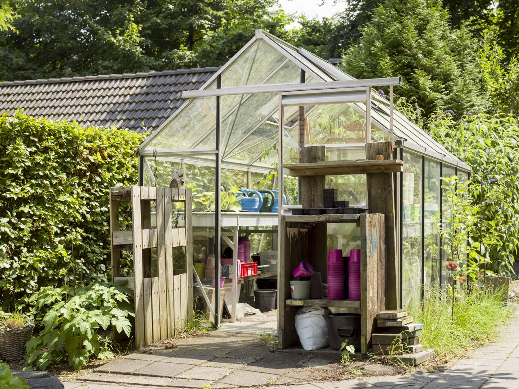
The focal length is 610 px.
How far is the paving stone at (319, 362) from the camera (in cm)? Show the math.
Edges: (304, 363), (333, 362)
Actual span ≈ 25.7 cm
Span in pixels = √((333 − 304)² + (363 − 362)²) = 29 px
Depth = focal length × actual span ÷ span in pixels = 610 × 25.7 ÷ 29 = 540.6 cm
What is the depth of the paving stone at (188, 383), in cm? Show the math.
Edges: (169, 383), (211, 384)
Actual span ≈ 32.6 cm
Span in pixels = √((211 − 169)² + (384 − 383)²) = 42 px
Depth = focal length × actual span ÷ span in pixels = 610 × 32.6 ÷ 42 = 473.5 cm
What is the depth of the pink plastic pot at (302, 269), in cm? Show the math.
Edges: (292, 272), (314, 272)
Actual span ≈ 21.6 cm
Span in pixels = 314 − 292 = 22 px
Depth = focal length × actual span ÷ span in pixels = 610 × 21.6 ÷ 22 = 598.9 cm
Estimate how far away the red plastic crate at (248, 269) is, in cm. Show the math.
Edges: (240, 269), (257, 269)
Actual span ≈ 22.8 cm
Span in pixels = 257 − 240 = 17 px
Depth = focal length × actual span ÷ span in pixels = 610 × 22.8 ÷ 17 = 818.1 cm
